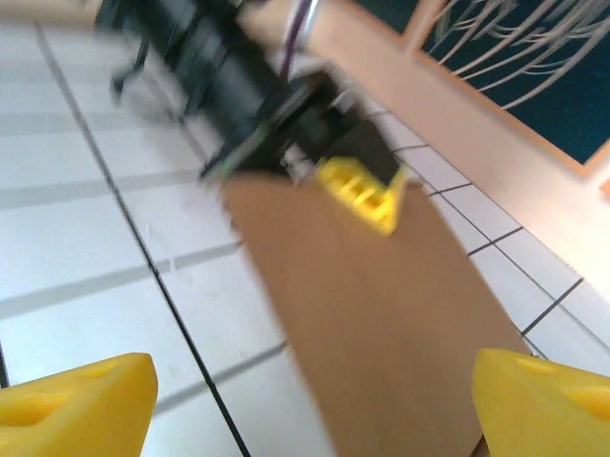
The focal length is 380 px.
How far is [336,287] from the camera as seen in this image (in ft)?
0.567

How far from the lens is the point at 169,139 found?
408 millimetres

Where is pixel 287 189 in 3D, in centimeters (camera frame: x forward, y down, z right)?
(18.1, -2.0, -0.8)

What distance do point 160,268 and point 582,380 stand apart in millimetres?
275

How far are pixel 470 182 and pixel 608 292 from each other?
233 millimetres

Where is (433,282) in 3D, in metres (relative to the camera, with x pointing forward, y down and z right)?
(0.225, 0.030, 0.077)

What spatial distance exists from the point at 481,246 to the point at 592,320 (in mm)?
150

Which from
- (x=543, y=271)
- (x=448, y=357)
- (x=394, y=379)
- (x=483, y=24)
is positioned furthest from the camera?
(x=483, y=24)

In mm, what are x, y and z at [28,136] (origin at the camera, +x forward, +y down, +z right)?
(341, -88, -253)

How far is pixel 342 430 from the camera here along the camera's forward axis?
141mm

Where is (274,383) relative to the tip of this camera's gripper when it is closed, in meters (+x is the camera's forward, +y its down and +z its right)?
(0.166, 0.070, -0.023)

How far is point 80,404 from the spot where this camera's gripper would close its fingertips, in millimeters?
50

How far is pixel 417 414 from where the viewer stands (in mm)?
164

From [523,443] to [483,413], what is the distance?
0.62 inches

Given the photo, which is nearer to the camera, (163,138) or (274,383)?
(274,383)

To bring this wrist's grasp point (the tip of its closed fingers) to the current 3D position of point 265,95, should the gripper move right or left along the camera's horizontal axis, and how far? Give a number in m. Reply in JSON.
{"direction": "left", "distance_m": 0.023}

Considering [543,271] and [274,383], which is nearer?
[274,383]

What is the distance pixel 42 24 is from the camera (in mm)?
491

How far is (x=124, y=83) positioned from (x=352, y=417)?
0.462 metres

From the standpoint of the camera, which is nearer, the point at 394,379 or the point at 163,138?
the point at 394,379

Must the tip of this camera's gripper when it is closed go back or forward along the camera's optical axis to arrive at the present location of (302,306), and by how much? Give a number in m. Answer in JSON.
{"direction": "forward", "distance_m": 0.063}

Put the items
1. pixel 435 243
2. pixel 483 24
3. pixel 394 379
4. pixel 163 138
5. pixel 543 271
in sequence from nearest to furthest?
pixel 394 379 → pixel 435 243 → pixel 163 138 → pixel 543 271 → pixel 483 24

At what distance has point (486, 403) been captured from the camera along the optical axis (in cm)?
8.6

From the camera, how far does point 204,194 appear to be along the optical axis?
36.7 cm

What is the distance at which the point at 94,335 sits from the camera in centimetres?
24.0

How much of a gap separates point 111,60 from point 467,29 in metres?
0.502

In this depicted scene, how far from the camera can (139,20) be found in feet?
0.665
